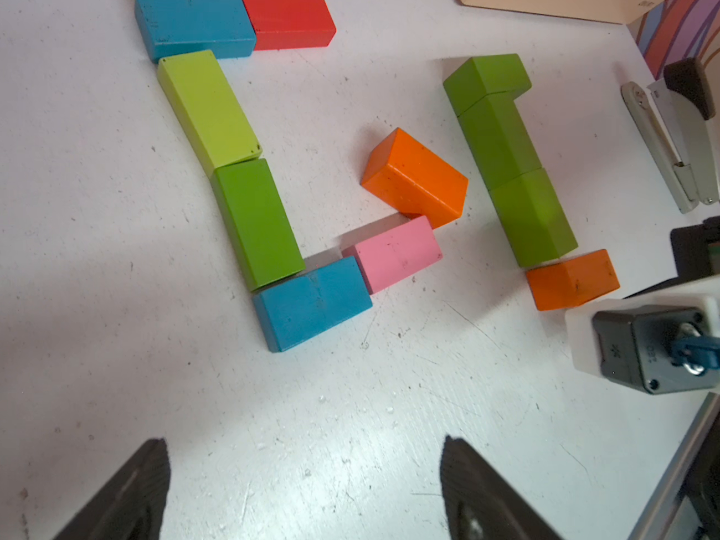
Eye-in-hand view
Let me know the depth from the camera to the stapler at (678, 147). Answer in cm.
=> Its depth is about 46.7cm.
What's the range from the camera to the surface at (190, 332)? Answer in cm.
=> Estimated at 16.7cm.
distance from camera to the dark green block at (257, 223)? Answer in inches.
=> I'd say 7.2in.
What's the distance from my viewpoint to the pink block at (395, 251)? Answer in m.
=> About 0.225m from the camera.
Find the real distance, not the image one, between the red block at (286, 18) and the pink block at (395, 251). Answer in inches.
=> Straight line: 5.9in.
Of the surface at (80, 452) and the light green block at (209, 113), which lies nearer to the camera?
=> It's the surface at (80, 452).
